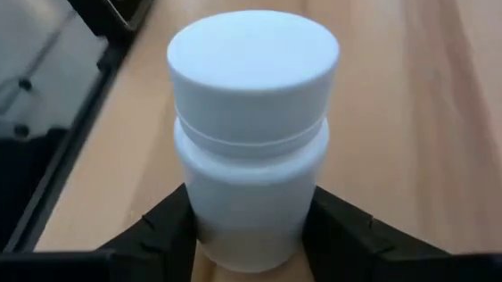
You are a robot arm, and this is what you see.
- width of the round white cap seen at x=253, y=58 in centimeters? Return JSON.
- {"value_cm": 3.0}
- What's the distance from my viewpoint to the round white cap seen at x=253, y=58 in centimeters? Return JSON.
- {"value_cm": 5.5}
